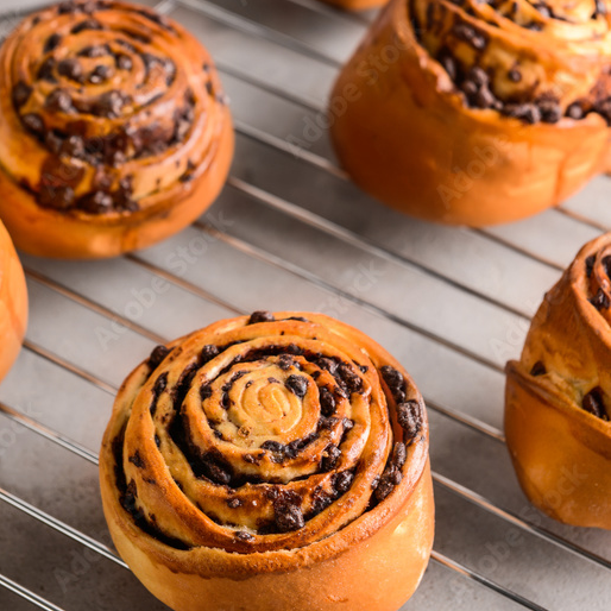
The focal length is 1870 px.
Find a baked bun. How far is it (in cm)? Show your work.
Location: (271, 477)
Edges: (117, 401), (428, 553)
Apparent size = sqrt((428 - 117)^2 + (553 - 401)^2) = 346 px
True size ≈ 8.9 cm
Depth = focal length * true size / apparent size = 1870 * 8.9 / 346 = 48.1 cm
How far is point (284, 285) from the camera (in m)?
0.570
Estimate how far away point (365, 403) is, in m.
0.488
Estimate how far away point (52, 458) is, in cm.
53.2
